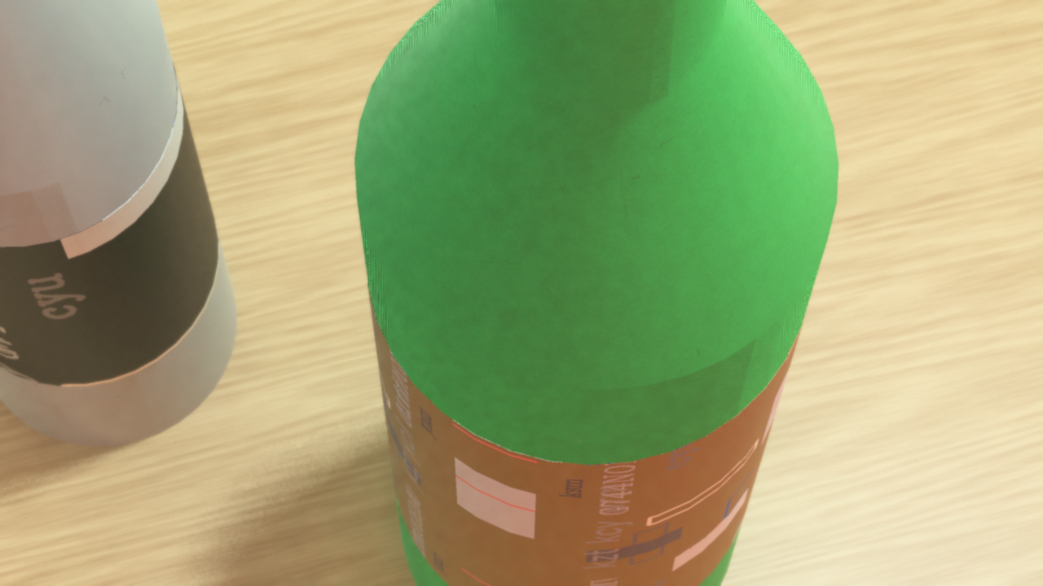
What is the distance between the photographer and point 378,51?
60.6cm

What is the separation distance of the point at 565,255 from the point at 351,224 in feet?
0.78

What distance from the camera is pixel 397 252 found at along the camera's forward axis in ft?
1.24

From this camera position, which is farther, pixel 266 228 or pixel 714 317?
pixel 266 228

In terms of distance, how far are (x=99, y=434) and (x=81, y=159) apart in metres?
0.13

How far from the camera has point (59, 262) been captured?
1.542ft

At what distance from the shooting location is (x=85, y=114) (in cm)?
43.5

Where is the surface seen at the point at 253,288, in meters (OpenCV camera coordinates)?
(-0.063, -0.001, 0.582)

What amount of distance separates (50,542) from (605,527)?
168mm

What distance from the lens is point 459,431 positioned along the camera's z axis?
1.360 feet

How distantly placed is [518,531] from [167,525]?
136 mm

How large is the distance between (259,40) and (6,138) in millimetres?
182

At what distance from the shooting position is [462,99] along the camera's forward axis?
0.35m

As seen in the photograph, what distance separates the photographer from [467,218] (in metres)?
0.36

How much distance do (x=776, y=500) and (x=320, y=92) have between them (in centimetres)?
14.8

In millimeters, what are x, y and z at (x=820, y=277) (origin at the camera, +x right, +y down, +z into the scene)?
(70, -4, 584)

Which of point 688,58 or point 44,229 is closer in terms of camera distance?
point 688,58

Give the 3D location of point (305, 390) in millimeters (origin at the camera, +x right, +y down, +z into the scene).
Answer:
(-50, 22, 573)

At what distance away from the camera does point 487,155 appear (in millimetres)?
351

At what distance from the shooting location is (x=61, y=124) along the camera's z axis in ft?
1.42

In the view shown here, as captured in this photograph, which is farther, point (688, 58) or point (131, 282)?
point (131, 282)

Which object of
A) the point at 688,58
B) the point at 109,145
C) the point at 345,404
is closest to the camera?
the point at 688,58

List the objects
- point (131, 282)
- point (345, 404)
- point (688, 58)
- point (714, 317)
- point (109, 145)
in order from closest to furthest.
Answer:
point (688, 58) → point (714, 317) → point (109, 145) → point (131, 282) → point (345, 404)
